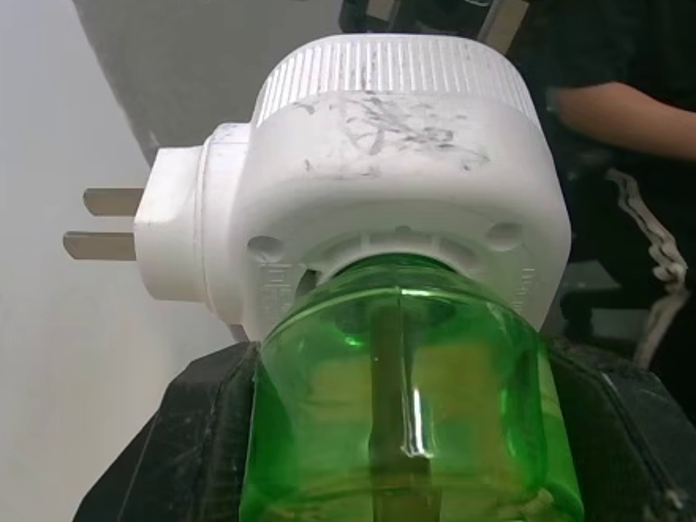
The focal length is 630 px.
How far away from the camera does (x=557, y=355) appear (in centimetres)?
8.1

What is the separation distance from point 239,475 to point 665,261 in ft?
3.069

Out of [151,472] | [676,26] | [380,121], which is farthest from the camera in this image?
[676,26]

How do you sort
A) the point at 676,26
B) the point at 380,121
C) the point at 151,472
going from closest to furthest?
1. the point at 151,472
2. the point at 380,121
3. the point at 676,26

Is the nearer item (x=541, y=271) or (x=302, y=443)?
(x=302, y=443)

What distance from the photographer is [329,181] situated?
8.3 cm

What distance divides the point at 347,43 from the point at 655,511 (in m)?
0.080

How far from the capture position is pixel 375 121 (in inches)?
3.46

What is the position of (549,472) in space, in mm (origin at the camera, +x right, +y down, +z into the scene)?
(22, 23, 67)

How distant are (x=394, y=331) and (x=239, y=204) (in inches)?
1.22

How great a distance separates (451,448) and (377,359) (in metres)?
0.013

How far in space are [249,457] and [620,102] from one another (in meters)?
0.923

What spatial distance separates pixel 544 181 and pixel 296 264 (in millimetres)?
38

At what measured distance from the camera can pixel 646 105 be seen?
0.873 metres

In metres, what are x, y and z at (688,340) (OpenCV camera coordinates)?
(0.488, 0.114, 0.881)

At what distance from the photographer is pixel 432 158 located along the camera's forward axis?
84mm

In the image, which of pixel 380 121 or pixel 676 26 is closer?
pixel 380 121

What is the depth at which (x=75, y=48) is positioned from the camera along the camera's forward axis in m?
0.602

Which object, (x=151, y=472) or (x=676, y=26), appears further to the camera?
(x=676, y=26)

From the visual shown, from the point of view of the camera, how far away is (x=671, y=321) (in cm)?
88.4

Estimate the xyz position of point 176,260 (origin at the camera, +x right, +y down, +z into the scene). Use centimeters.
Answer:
(-2.6, 0.0, 9.4)

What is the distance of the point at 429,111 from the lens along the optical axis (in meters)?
0.090

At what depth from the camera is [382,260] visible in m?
0.086
